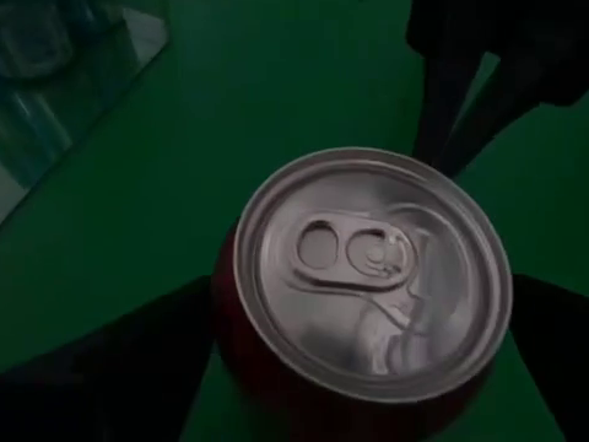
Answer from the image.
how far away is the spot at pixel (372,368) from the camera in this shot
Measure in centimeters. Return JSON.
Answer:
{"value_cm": 7.2}
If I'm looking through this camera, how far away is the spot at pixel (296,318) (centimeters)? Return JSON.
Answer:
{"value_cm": 7.5}
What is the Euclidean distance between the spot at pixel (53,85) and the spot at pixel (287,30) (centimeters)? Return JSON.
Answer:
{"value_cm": 17.3}
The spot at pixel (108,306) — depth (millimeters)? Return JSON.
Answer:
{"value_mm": 193}
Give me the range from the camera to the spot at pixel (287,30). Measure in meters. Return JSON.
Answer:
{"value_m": 0.322}
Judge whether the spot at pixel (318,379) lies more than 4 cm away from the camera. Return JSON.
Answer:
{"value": true}
